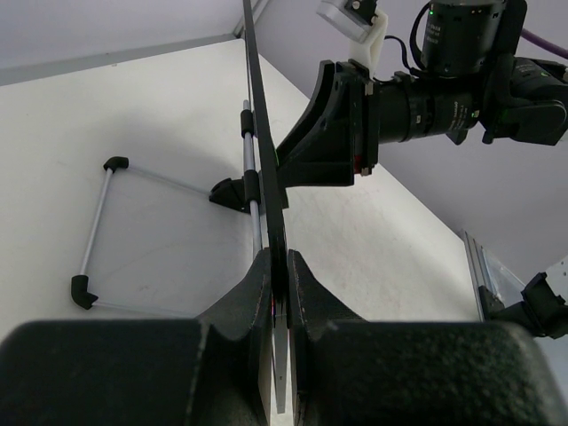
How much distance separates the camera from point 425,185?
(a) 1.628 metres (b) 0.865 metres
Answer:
b
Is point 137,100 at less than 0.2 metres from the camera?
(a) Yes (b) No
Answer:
b
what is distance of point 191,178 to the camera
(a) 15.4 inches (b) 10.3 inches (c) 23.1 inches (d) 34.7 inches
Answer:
a
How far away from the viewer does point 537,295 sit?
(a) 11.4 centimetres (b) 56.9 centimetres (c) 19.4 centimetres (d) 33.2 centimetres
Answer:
b
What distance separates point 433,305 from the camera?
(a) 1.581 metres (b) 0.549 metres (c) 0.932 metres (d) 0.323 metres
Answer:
b
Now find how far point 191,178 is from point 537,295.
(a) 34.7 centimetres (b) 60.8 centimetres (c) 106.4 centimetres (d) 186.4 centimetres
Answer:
b
